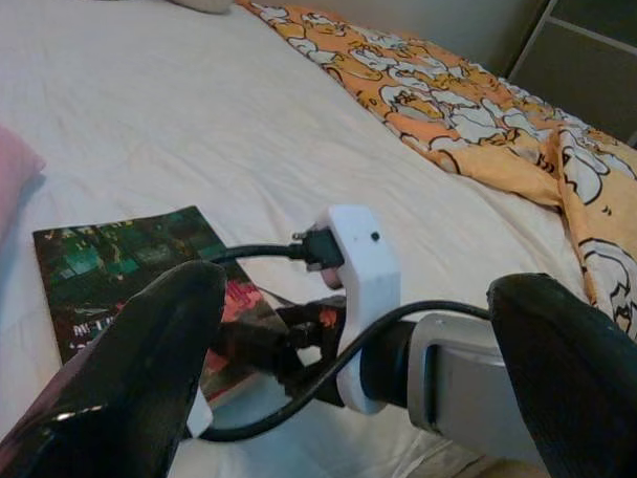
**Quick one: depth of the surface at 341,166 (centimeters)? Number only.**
62.8

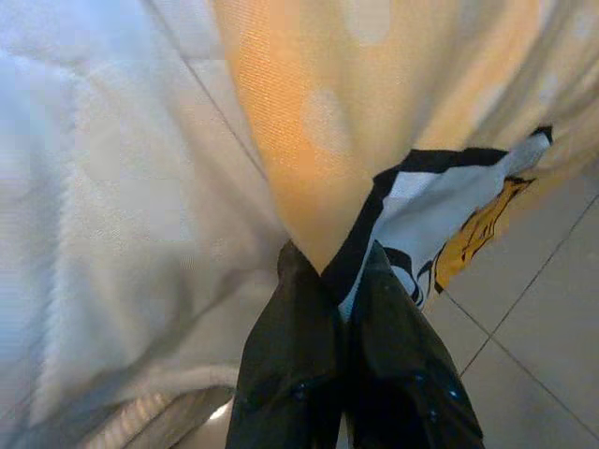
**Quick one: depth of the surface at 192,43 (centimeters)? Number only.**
7.7

